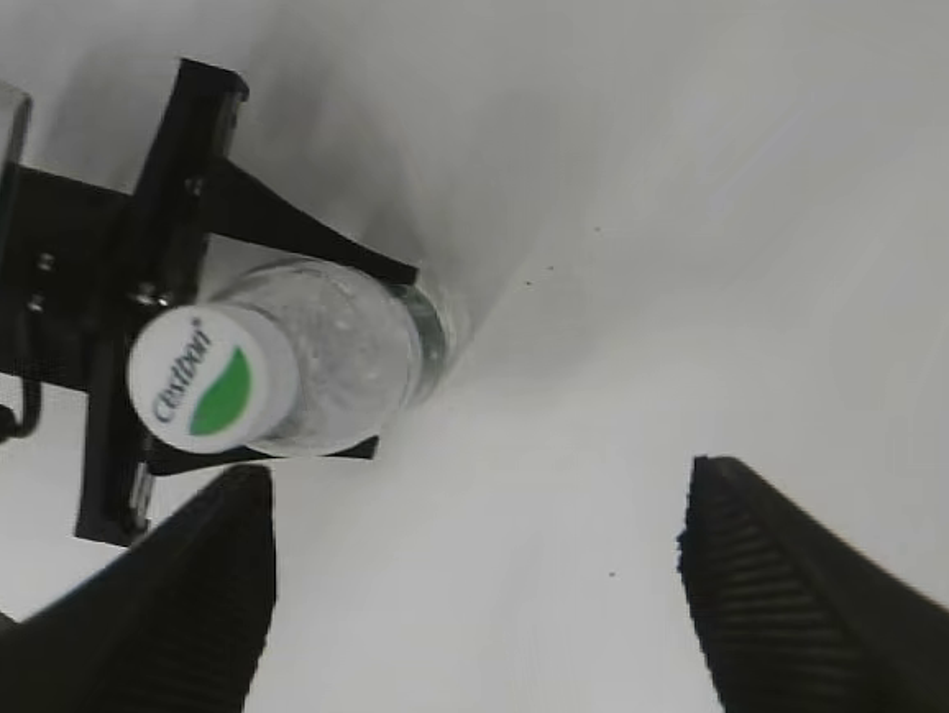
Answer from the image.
The gripper backs away from the white cap seen at [214, 375] by moving to the right.
As viewed by the camera, the gripper fingers sit, relative to the bottle, on the right.
